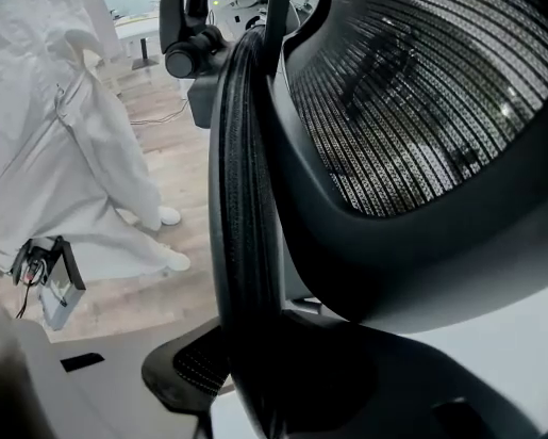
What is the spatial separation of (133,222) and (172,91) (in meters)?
1.42

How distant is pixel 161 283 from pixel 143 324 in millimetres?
278

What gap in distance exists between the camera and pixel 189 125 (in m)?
1.14

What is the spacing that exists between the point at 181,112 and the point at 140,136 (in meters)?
0.42

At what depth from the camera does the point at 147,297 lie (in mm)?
711

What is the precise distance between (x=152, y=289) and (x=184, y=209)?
532 mm

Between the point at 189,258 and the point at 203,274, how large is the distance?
0.420 feet

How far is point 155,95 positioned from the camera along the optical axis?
114.7 centimetres

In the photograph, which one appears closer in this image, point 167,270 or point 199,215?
point 167,270

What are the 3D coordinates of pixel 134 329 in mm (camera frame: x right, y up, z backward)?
(-807, -643, -616)

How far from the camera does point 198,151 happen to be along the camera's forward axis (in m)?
1.09

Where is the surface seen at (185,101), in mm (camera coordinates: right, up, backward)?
(-817, 1140, -1213)

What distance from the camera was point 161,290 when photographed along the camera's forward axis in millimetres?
754

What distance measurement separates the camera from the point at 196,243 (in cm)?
90.2

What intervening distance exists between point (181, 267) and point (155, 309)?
0.30 metres

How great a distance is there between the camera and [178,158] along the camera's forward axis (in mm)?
1025

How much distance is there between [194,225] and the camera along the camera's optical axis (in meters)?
0.93

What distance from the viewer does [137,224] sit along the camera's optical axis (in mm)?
812

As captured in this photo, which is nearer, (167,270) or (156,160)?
(167,270)

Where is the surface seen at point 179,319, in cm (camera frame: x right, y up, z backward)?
(-53.9, -57.3, -73.5)
